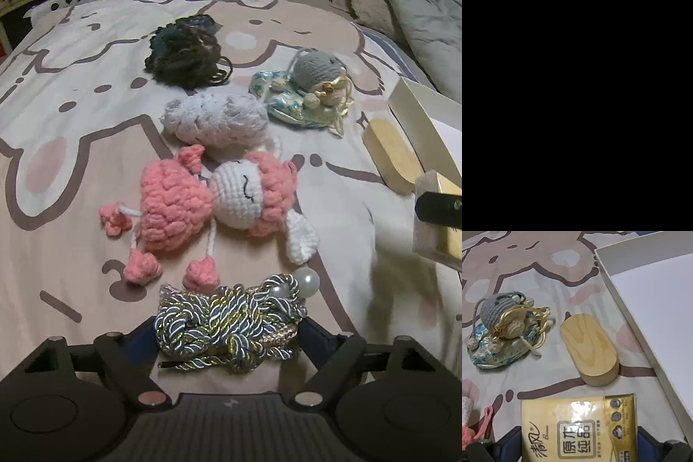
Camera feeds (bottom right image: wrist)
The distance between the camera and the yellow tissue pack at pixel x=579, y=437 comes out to 12 cm.
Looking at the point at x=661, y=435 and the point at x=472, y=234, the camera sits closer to the point at x=661, y=435.
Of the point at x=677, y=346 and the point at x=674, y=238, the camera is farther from the point at x=674, y=238.
